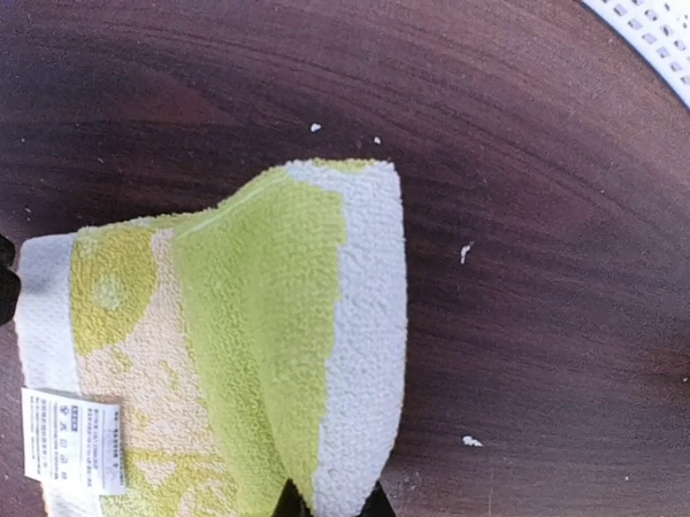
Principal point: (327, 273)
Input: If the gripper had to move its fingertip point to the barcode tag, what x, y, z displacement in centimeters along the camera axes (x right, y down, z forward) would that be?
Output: -7.8, -0.2, -0.1
